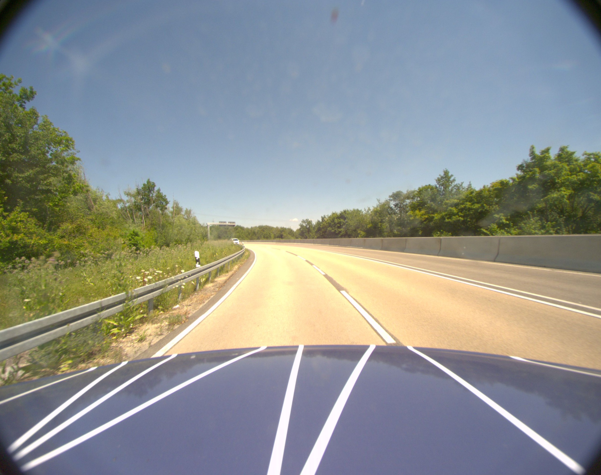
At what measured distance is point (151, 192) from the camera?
126 feet

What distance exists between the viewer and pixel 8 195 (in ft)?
34.0

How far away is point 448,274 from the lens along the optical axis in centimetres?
798

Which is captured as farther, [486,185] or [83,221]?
[486,185]

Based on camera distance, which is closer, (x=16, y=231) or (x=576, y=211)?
(x=16, y=231)

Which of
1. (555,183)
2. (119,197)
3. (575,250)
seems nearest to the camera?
(575,250)

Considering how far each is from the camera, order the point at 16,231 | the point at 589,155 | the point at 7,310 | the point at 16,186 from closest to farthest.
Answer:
1. the point at 7,310
2. the point at 16,231
3. the point at 16,186
4. the point at 589,155

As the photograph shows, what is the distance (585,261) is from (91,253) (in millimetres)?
22010

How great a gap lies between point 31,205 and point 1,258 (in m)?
4.68

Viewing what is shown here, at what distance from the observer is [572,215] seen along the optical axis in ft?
49.6

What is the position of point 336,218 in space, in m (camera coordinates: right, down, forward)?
(7.85, -4.81, 48.30)

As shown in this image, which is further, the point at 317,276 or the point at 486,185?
the point at 486,185

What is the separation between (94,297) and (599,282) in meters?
13.7

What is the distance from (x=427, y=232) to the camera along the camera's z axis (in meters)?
27.0

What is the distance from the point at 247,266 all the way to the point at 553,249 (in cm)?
1419

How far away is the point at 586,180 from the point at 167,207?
169 feet

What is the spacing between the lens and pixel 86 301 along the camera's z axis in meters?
5.34

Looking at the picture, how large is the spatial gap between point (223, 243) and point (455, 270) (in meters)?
19.6

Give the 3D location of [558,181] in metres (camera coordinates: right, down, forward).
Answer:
(17.94, -4.08, 14.74)

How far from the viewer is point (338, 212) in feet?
158

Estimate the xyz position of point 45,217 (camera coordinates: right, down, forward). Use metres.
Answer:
(-14.52, -1.26, 11.96)

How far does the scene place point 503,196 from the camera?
57.1 feet

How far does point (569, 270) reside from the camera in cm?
714
